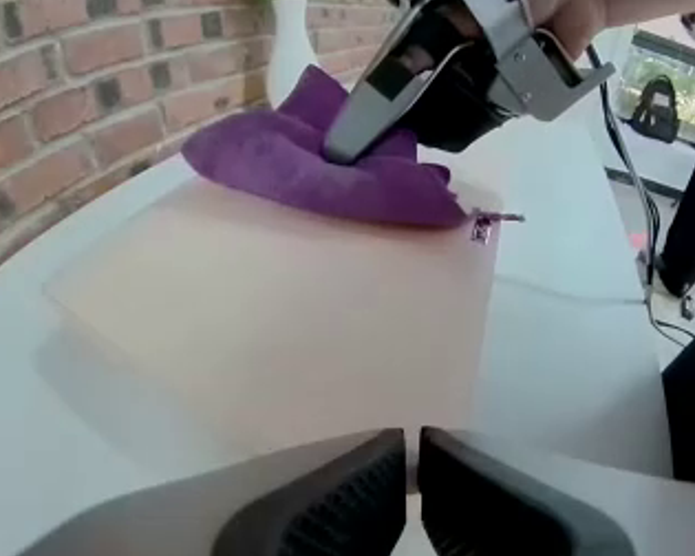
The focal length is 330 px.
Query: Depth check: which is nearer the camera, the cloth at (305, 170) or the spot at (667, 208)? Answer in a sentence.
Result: The cloth at (305, 170) is nearer the lens.
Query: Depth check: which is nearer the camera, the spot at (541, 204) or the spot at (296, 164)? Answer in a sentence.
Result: The spot at (296, 164) is nearer the lens.
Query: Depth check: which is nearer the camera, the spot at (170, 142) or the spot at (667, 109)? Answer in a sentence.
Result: The spot at (170, 142) is nearer the lens.
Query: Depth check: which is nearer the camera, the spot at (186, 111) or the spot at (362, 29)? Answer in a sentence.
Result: The spot at (186, 111) is nearer the lens.
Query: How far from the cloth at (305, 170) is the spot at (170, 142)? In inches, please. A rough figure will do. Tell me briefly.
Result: 16 inches or so.
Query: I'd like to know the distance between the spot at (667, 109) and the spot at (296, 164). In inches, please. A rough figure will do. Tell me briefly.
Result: Estimated: 126 inches.
